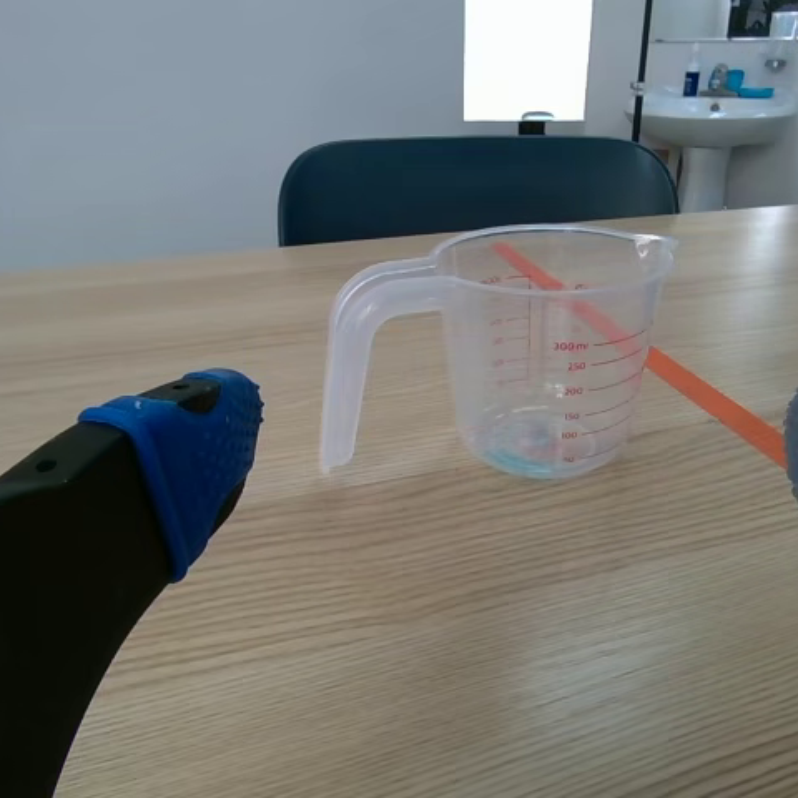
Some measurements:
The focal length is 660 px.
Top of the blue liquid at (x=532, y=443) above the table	3.3 cm
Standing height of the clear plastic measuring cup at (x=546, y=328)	8.7 cm
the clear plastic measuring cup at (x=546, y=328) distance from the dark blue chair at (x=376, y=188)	51.1 cm
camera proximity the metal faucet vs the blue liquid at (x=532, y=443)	the blue liquid
